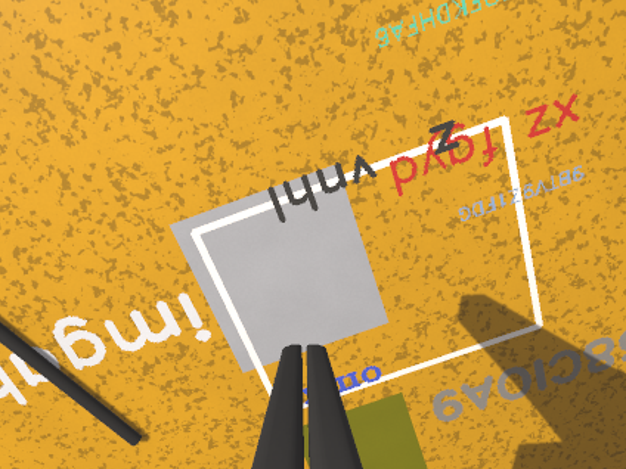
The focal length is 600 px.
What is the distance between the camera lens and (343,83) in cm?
17.9

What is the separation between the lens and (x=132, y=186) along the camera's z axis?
0.183 metres

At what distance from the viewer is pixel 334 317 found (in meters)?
0.212

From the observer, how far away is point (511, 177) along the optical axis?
0.649 feet

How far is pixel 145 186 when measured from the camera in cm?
18.4

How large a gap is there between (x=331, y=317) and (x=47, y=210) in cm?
9.9

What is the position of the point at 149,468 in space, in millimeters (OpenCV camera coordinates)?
(-65, 93, 230)

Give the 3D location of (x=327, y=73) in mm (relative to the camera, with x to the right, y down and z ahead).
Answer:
(4, -46, 177)

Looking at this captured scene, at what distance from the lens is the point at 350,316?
212 mm

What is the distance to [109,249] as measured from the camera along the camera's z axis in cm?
19.1

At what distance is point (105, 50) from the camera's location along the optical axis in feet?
0.548

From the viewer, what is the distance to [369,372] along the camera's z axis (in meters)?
0.224

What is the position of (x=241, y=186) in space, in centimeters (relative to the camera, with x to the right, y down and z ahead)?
(-2.2, -1.5, 18.8)
